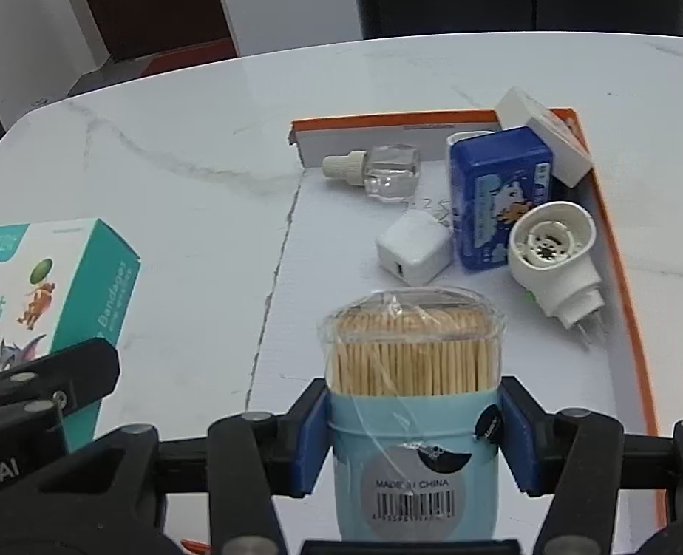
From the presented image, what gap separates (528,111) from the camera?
0.335m

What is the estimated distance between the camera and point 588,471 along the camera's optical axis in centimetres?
7.3

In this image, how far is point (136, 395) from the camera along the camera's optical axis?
1.177 ft

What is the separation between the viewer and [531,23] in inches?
49.92

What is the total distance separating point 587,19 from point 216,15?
1.640 meters

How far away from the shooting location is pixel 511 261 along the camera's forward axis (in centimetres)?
31.8

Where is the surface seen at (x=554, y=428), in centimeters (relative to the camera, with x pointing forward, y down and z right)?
(9.8, 3.0, 4.0)

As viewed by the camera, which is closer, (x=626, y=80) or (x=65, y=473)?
(x=65, y=473)

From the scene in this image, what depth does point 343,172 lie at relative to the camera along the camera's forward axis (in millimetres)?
432

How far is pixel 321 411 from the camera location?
12.2cm

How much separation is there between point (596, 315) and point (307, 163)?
0.269 metres

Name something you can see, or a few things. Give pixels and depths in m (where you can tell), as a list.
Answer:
- white charger cube (415, 247): 0.353 m
- light blue toothpick jar (415, 406): 0.115 m
- glass dropper bottle (382, 170)
- blue box (497, 199): 0.320 m
- shallow orange-edged cardboard tray (626, 303): 0.278 m

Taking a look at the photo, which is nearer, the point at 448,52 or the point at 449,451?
the point at 449,451

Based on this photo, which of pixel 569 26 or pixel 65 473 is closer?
pixel 65 473

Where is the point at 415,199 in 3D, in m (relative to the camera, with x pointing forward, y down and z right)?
(0.422, -0.060, 0.057)

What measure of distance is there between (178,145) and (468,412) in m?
0.502

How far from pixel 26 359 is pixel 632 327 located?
278mm

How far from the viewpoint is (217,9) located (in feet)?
7.217
